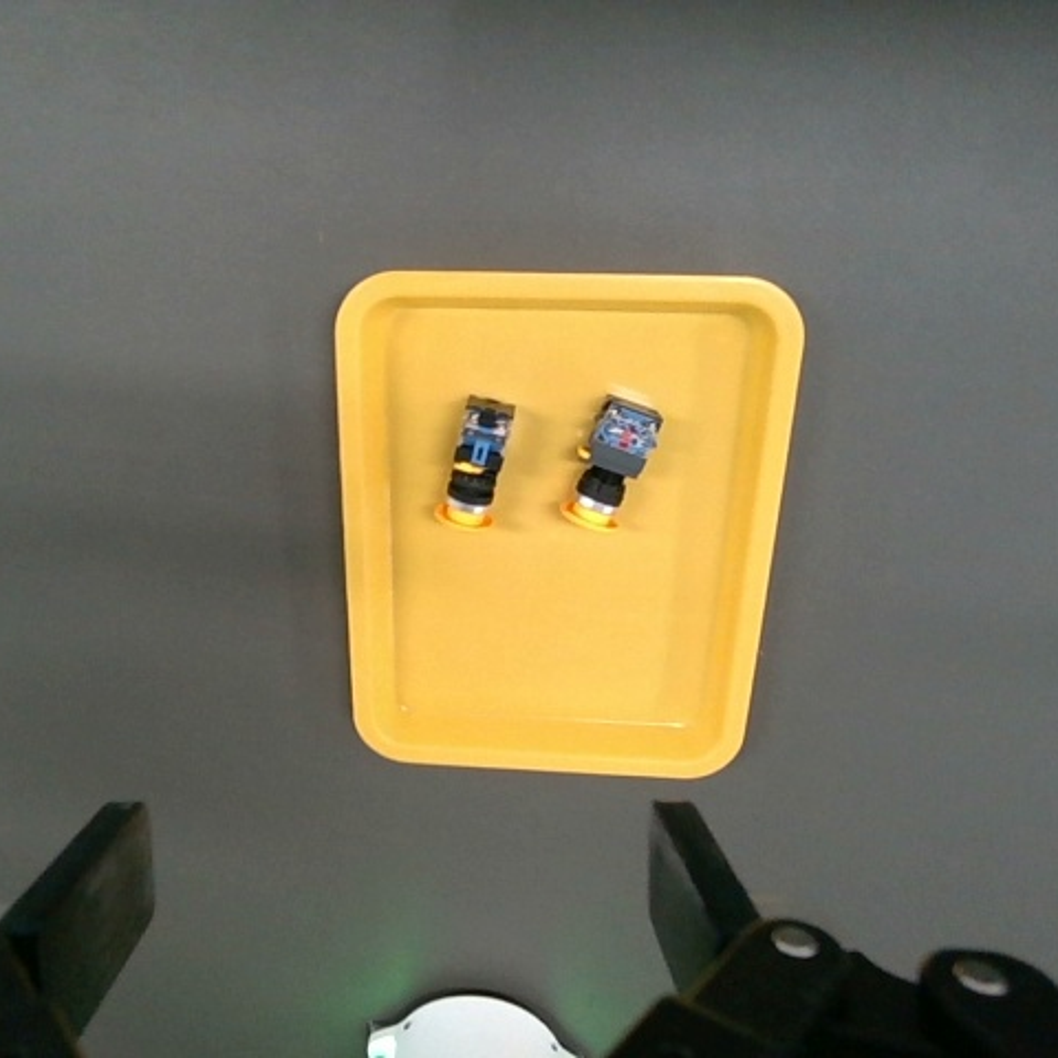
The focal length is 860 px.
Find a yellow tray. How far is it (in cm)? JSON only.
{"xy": [534, 640], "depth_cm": 58.9}
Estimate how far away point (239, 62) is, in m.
0.478
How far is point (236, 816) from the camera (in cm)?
67.3
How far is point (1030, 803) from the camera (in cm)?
59.6
